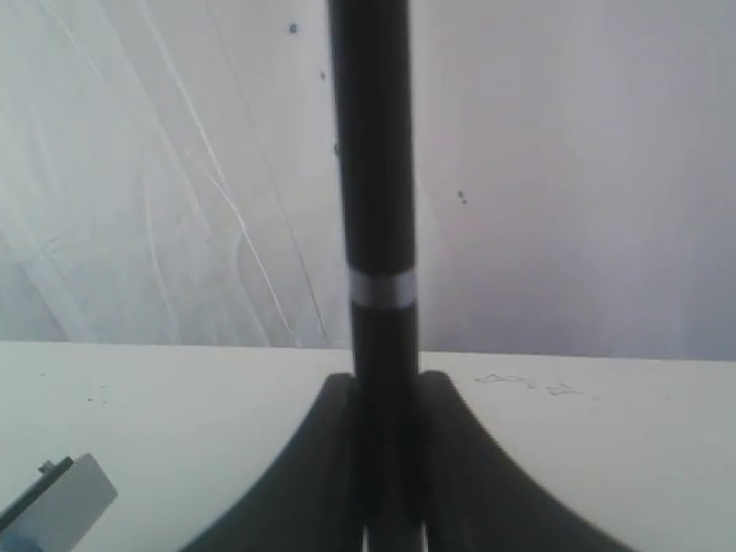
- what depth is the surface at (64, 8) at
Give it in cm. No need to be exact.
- approx. 60 centimetres
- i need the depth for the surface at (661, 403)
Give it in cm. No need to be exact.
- approx. 39 centimetres
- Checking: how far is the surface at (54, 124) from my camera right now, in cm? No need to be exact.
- approx. 69 centimetres
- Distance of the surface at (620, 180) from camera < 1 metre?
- yes
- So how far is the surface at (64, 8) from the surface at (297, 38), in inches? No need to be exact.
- approx. 10 inches
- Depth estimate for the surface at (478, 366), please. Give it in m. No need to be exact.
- approx. 0.47 metres
